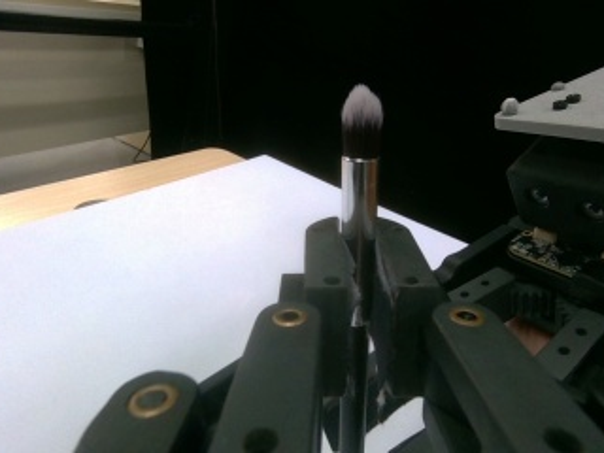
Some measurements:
### Need to know the nearer one: the point at column 289, row 321 or the point at column 227, row 251.
point at column 289, row 321

### Distance, the point at column 453, row 201 to the point at column 255, row 268? (in mm) No need to be exact. Digits only.
748

### What's the distance to the point at column 352, row 289 from the camera position? (in mm) No need to be exact. Digits only.
78

### How far away from the viewer does the point at column 453, row 201 sit? (in mm) No need to be exact. Digits only.
988

